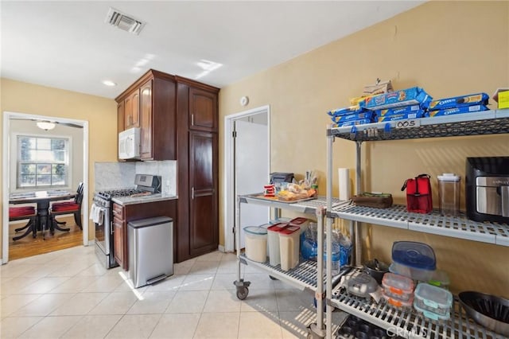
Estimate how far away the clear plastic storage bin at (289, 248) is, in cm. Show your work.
Edge pixels: (289, 224), (289, 270)
Actual size ≈ 38.1 cm
Size in the image = 270 − 224 = 46 px
Focal length ≈ 210 px
Depth = focal length × actual size ÷ size in the image = 210 × 38.1 ÷ 46 = 173.9 cm
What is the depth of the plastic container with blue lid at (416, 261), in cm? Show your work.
Edge pixels: (391, 261), (436, 261)
Actual size ≈ 30.7 cm
Size in the image = 436 − 391 = 45 px
Depth = focal length × actual size ÷ size in the image = 210 × 30.7 ÷ 45 = 143.3 cm
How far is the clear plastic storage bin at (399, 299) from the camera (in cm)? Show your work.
Edge pixels: (382, 296), (413, 298)
Actual size ≈ 18.3 cm
Size in the image = √((413 − 382)² + (298 − 296)²) = 31 px
Depth = focal length × actual size ÷ size in the image = 210 × 18.3 ÷ 31 = 124.0 cm
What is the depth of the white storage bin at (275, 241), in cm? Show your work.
Edge pixels: (279, 222), (271, 265)
Actual size ≈ 39.1 cm
Size in the image = √((279 − 271)² + (265 − 222)²) = 44 px
Depth = focal length × actual size ÷ size in the image = 210 × 39.1 ÷ 44 = 186.6 cm
